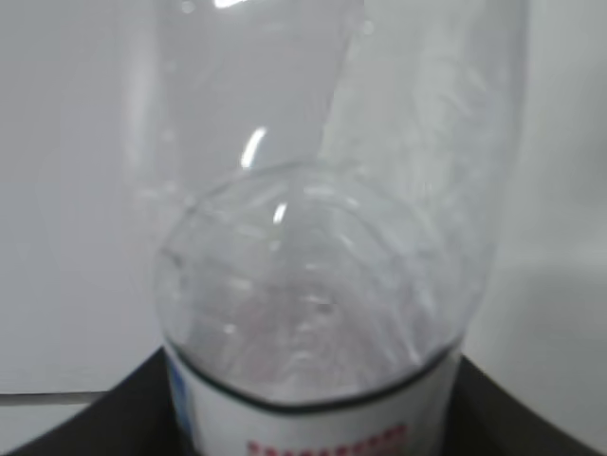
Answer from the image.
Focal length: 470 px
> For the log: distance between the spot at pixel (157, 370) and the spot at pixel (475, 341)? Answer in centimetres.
About 19.5 centimeters.
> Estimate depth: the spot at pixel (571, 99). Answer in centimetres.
About 20.7 centimeters.
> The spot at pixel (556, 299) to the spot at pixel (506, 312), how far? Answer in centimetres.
About 2.7 centimeters.
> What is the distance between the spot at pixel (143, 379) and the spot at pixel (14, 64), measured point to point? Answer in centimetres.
About 30.3 centimeters.
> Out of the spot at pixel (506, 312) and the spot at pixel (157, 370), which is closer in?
The spot at pixel (157, 370).
